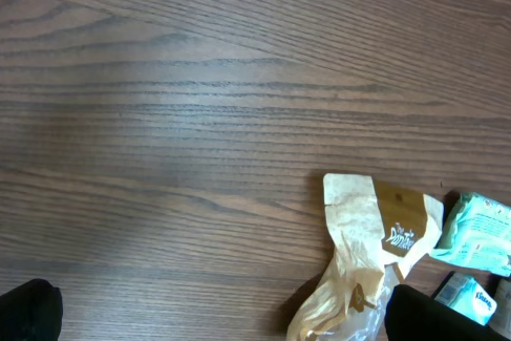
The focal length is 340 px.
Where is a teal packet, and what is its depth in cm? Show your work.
Pixel: (486, 230)
Edge pixels: (474, 268), (494, 201)
Span in the image = sqrt((494 - 474)^2 + (268 - 201)^2) = 70 px
Real span ≈ 7.2 cm
Distance = focal length * real span / span in the image = 340 * 7.2 / 70 = 35.0 cm
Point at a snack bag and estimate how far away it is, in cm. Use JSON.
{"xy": [383, 217], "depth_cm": 28.0}
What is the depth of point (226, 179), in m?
0.290
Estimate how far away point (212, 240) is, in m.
0.298
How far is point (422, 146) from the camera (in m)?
0.332
